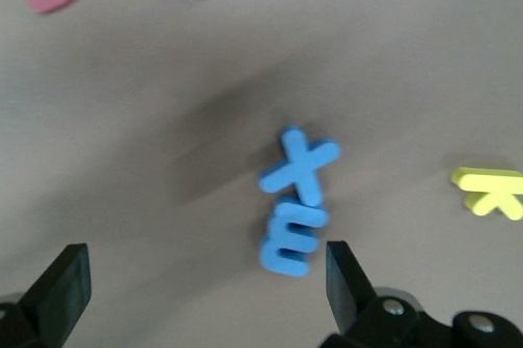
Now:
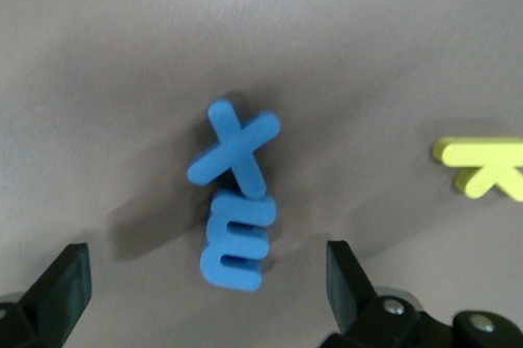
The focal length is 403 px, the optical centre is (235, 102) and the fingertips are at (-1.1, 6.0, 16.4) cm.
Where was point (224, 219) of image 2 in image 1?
[284, 220]
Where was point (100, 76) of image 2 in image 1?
[197, 100]
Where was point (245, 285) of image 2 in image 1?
[294, 272]
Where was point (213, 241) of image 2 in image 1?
[272, 237]
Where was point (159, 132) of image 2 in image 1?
[239, 147]
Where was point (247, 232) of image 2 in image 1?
[301, 231]
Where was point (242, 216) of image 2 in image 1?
[299, 219]
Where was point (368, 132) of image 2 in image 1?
[403, 158]
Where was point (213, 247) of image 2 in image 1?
[272, 241]
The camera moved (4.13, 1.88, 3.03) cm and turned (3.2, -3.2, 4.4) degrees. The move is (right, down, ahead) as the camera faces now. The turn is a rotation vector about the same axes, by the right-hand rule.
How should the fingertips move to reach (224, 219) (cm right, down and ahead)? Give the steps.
In image 1: (284, 220)
Lens distortion: small
Without the rotation = (284, 220) rotated by (-3.2, 3.2, -4.4) degrees = (318, 241)
Parallax in x = 318 - 224 = 94 px
Pixels from centre = 318 - 235 = 83 px
Depth = (focal length * move right - pixels from centre * move ahead) / parallax = (403 * 4.13 - 83 * 3.03) / 94 = (1664.39 - 251.49) / 94 = 1412.9 / 94 = 15.0 cm
Right of the camera = (x - centre x) * depth / focal length = (224 - 235) * 15.0 / 403 = -0.4 cm
Down from the camera = (y - centre y) * depth / focal length = (219 - 102) * 15.0 / 403 = 4.4 cm
From the fingertips = (right, down, depth) - fingertips = (-0.4, 4.4, 15.0) - (-1.1, 6.0, 16.4) = (0.7, -1.6, -1.4) cm
Is that point where the fingertips would close? maybe
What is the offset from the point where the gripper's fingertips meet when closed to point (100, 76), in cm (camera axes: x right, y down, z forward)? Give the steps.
In image 1: (197, 100)
Lens distortion: small
Without the rotation = (197, 100) rotated by (-3.2, 3.2, -4.4) degrees = (220, 125)
Parallax in x = 220 - 100 = 120 px
Pixels from centre = 220 - 235 = -15 px
Depth = (focal length * move right - pixels from centre * move ahead) / parallax = (403 * 4.13 - (-15) * 3.03) / 120 = (1664.39 - (-45.45)) / 120 = 1709.84 / 120 = 14.2 cm
Right of the camera = (x - centre x) * depth / focal length = (100 - 235) * 14.2 / 403 = -4.8 cm
Down from the camera = (y - centre y) * depth / focal length = (76 - 102) * 14.2 / 403 = -0.9 cm
From the fingertips = (right, down, depth) - fingertips = (-4.8, -0.9, 14.2) - (-1.1, 6.0, 16.4) = (-3.7, -6.9, -2.2) cm
Is that point where the fingertips would close? no
